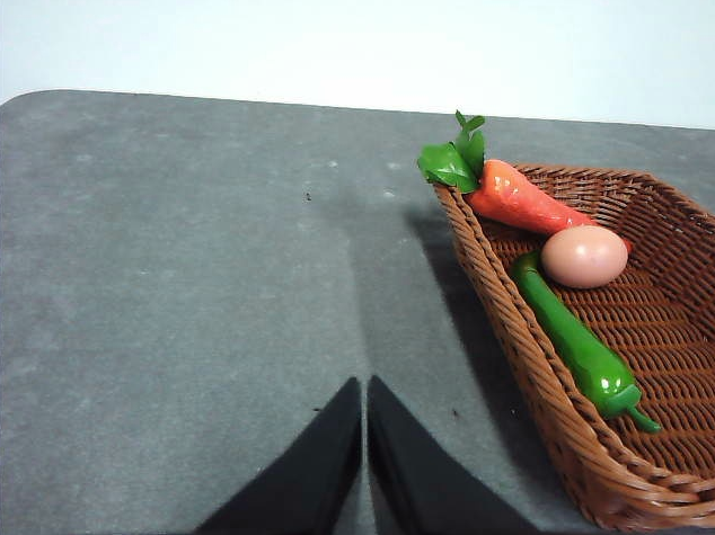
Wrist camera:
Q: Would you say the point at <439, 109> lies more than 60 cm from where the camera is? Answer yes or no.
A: yes
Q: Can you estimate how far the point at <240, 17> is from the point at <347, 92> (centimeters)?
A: 16.6 cm
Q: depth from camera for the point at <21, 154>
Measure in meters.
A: 0.501 m
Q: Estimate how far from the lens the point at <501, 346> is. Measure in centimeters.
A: 32.4 cm
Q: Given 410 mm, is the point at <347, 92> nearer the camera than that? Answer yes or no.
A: no
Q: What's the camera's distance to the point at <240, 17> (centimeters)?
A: 65.7 cm
